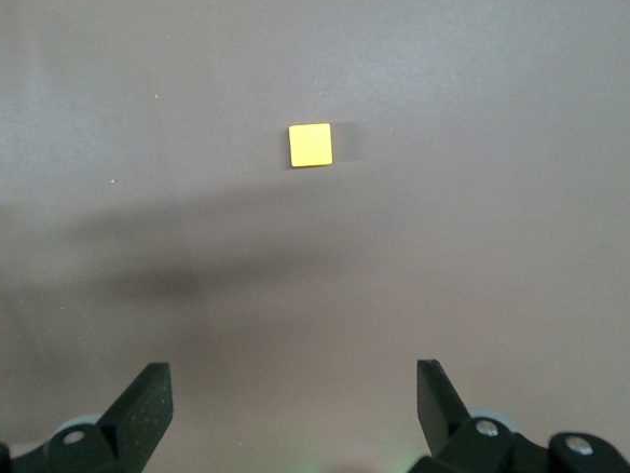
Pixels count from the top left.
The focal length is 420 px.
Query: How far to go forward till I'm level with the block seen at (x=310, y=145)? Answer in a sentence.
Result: In the pointing direction, the distance still to close between the jaws and the block seen at (x=310, y=145) is 384 mm.
